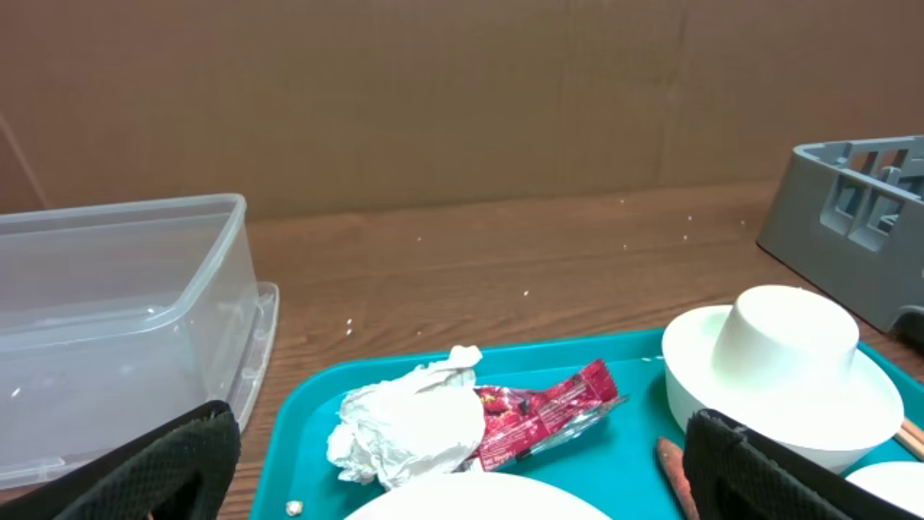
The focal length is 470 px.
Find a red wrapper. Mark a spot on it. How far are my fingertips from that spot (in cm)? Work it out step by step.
Where the fingertips would meet: pixel (458, 427), depth ≈ 9.5 cm
Red wrapper: pixel (534, 419), depth ≈ 28.0 cm
Ahead = object depth − fingertip depth = 28.0 − 9.5 = 18.5 cm
Right of the fingertips ≈ 4.4 cm
Down from the fingertips ≈ 6.1 cm
Straight-line distance = √(ahead² + right² + down²) = √(18.5² + 4.4² + 6.1²) = 20.0 cm
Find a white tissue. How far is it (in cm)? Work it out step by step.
Position in the image: (409, 432)
Edge pixels: (331, 461), (478, 398)
Apparent size = √((478 − 331)² + (461 − 398)²) = 160 px
Actual size ≈ 8.9 cm
Depth = focal length × actual size / apparent size = 470 × 8.9 / 160 = 26.1 cm
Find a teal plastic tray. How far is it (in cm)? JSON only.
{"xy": [601, 467], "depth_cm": 27.1}
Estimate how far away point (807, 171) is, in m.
0.431
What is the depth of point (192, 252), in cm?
40.5
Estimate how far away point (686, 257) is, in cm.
48.3
